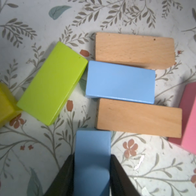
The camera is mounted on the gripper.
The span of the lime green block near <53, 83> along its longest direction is 0.06m.
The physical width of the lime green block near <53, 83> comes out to 0.03m.
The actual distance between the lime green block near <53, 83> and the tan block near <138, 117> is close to 0.08m.
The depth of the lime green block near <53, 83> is 0.09m.
